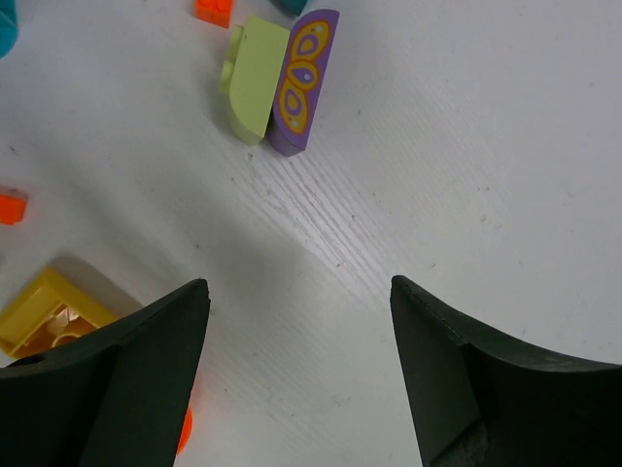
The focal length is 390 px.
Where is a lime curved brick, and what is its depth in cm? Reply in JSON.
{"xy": [251, 70], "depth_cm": 16.1}
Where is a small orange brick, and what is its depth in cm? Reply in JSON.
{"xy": [217, 14], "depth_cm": 17.4}
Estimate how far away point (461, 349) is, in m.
0.079
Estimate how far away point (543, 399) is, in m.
0.050
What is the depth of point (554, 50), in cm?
23.9
